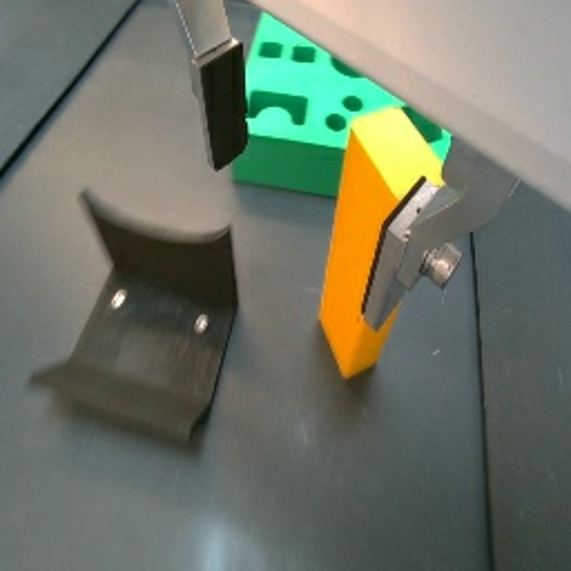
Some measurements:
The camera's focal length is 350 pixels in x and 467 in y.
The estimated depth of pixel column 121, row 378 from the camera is 10.6 in.
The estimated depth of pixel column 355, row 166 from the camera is 7.4 in.
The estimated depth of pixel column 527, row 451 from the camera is 9.2 in.
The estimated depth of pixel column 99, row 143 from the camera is 15.9 in.
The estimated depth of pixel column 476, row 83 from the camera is 2.5 in.
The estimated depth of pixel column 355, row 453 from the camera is 10.1 in.
